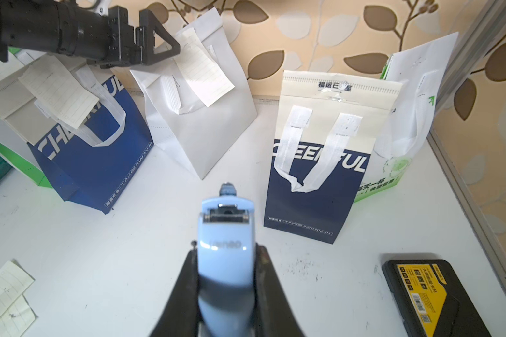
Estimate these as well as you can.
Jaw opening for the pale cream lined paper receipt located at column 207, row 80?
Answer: 68 mm
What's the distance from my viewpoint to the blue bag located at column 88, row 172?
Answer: 399 mm
